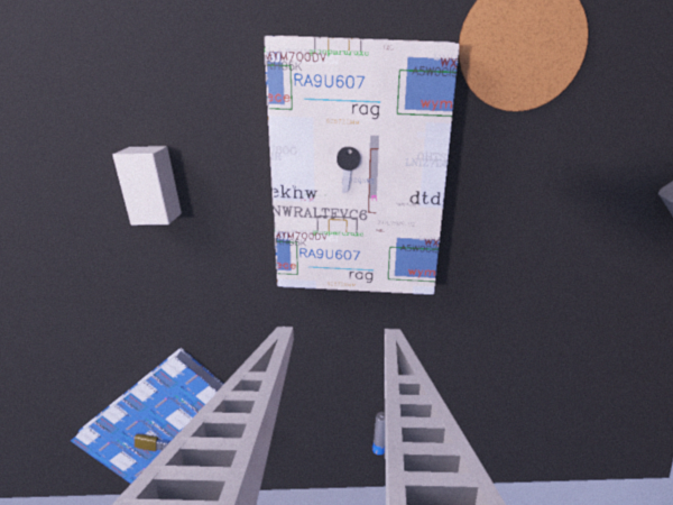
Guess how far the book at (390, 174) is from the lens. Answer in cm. 39.4
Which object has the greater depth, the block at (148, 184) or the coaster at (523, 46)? block
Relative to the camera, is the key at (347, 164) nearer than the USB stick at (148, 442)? Yes
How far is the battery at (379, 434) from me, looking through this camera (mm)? 529
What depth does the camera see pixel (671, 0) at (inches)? 13.5
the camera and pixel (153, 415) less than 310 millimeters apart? No
